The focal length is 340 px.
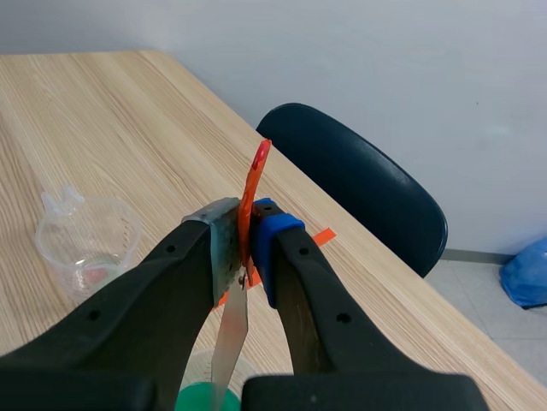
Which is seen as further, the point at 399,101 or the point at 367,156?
the point at 399,101

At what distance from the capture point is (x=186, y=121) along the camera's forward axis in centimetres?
66.2

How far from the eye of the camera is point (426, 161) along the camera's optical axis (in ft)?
3.954

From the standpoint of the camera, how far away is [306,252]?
0.091 metres

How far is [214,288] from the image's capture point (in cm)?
10.8

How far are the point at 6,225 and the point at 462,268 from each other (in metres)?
1.843

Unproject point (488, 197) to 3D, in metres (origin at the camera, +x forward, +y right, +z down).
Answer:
(1.374, 0.870, -0.025)

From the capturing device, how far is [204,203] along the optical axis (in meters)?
0.521

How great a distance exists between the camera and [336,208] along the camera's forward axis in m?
0.596

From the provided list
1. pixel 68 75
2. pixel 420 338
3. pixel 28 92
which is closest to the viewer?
pixel 420 338

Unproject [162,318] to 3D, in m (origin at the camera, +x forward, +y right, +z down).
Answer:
(0.078, -0.027, 0.027)

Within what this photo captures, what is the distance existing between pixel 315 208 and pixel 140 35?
628mm

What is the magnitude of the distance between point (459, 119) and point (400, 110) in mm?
217

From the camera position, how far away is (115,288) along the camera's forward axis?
0.071 metres

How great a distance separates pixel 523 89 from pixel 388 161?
0.747 meters

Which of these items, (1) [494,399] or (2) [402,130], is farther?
(2) [402,130]

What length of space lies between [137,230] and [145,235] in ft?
0.336

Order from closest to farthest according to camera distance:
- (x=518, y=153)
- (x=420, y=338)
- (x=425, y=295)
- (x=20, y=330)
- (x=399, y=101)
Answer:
1. (x=20, y=330)
2. (x=420, y=338)
3. (x=425, y=295)
4. (x=399, y=101)
5. (x=518, y=153)

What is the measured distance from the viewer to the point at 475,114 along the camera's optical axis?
1077 millimetres

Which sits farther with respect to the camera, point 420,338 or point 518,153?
point 518,153

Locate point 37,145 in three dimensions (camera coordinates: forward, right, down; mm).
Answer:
(510, -373, -90)

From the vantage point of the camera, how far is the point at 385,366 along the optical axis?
55 millimetres

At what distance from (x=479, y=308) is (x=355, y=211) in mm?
1294
